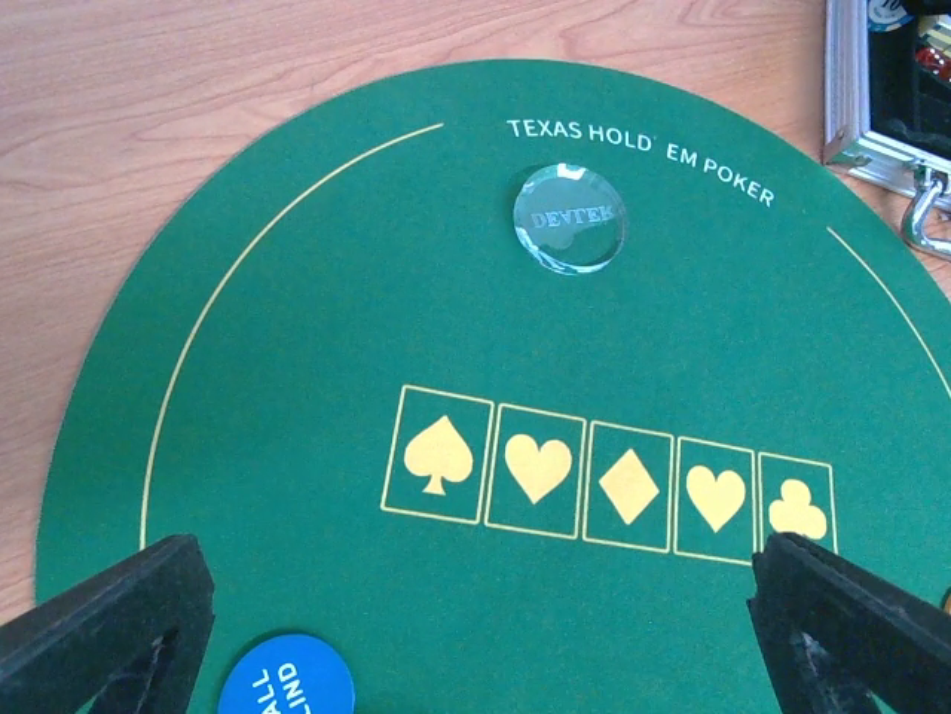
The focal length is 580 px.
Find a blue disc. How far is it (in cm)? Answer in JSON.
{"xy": [291, 673], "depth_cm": 21.7}
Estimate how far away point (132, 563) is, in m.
0.080
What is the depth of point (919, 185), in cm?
34.6
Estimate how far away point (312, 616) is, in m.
0.228
